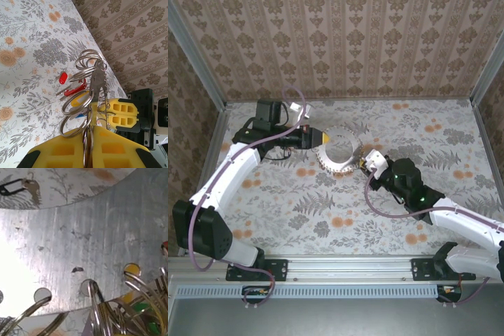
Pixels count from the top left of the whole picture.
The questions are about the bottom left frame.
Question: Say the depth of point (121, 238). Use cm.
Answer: approx. 8.3 cm

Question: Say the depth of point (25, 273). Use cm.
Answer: approx. 8.0 cm

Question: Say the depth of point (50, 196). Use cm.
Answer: approx. 46.0 cm

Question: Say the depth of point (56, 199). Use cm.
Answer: approx. 45.8 cm

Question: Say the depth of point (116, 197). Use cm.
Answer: approx. 8.4 cm

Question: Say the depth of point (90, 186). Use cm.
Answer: approx. 49.6 cm

